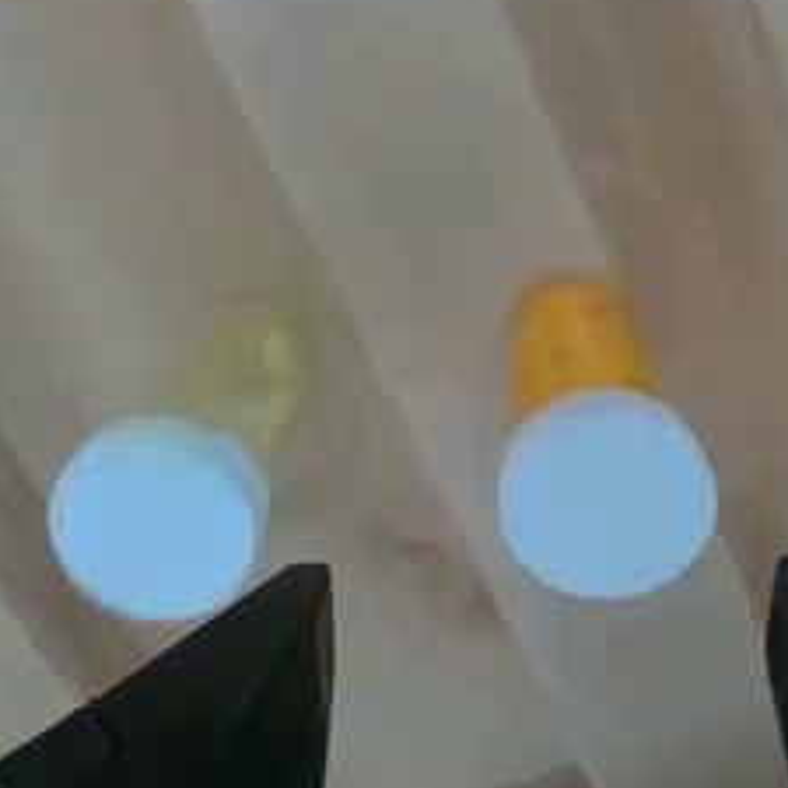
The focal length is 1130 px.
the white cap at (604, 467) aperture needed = 1.0 inches
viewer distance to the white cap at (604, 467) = 5.4 inches
